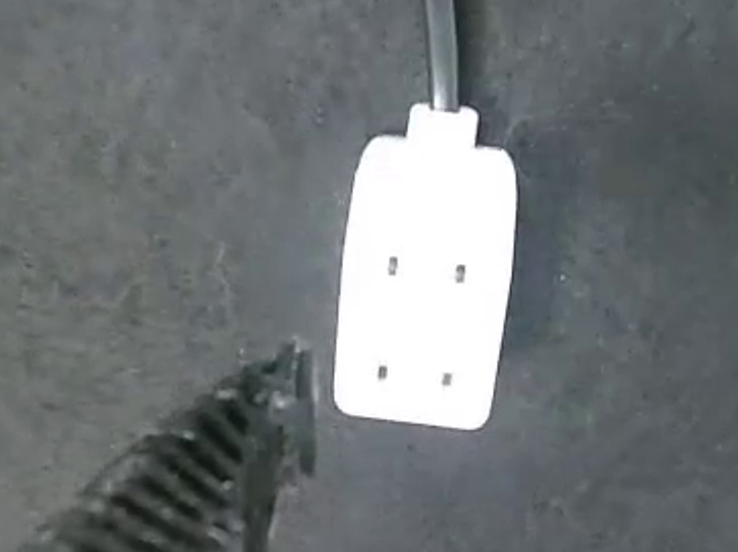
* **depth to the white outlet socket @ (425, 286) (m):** 0.166
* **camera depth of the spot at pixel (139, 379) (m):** 0.202
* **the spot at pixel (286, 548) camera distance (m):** 0.223
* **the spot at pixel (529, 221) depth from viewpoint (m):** 0.177
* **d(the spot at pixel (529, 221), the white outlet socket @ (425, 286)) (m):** 0.026
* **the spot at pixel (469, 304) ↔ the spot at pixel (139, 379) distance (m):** 0.078
